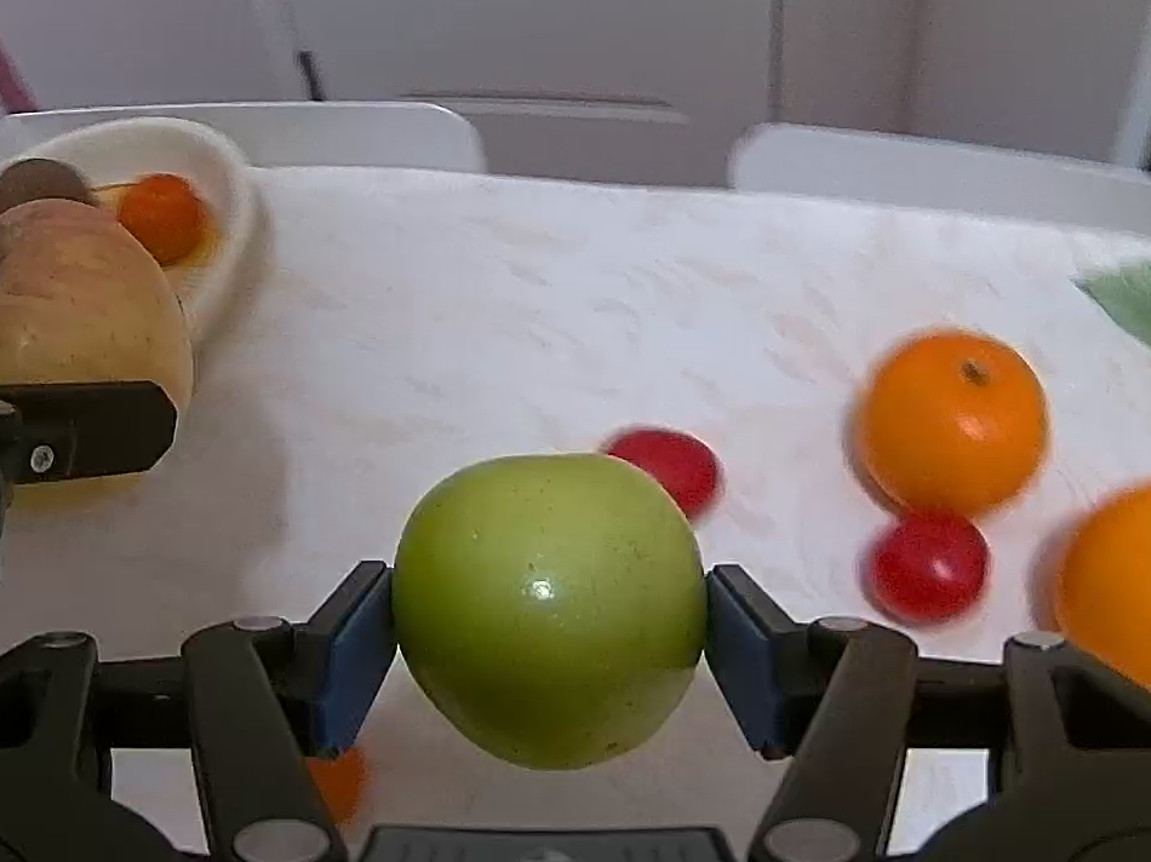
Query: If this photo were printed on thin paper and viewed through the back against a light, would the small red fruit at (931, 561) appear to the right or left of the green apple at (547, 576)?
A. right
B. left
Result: B
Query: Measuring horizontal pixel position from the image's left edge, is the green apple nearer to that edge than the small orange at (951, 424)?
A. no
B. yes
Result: B
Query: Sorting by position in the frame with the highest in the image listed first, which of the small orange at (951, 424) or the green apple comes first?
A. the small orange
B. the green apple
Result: A
